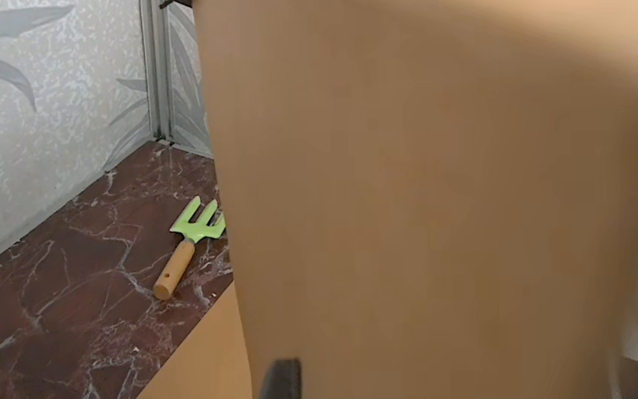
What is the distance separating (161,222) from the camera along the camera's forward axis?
72.6cm

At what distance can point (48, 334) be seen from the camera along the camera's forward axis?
57.3 cm

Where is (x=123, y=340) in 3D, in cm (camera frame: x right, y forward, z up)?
(-21.2, 57.5, -13.7)

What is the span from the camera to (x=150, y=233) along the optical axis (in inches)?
27.82

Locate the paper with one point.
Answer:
(444, 158)

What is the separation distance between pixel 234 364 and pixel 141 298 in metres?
0.14

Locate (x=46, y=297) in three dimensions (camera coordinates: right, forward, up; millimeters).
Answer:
(-319, 610, -102)

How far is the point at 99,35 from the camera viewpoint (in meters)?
0.76

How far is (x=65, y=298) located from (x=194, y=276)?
14.7 cm

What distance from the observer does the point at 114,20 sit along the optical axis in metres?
0.78

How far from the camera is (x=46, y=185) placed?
74.7 cm

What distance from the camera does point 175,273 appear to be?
622mm

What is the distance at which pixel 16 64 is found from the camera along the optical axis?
635 millimetres
